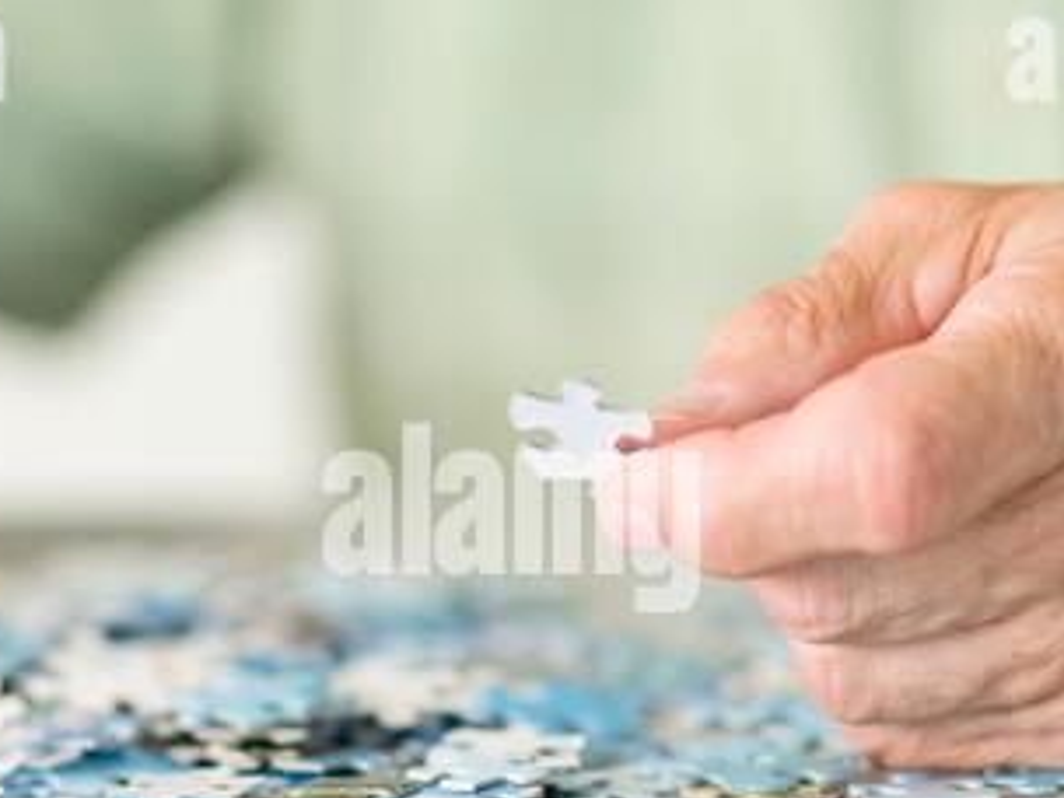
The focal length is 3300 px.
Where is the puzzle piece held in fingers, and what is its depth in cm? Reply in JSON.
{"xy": [572, 432], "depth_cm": 45.9}
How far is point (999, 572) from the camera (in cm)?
46.6
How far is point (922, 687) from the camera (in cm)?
47.4
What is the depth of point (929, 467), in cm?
43.0
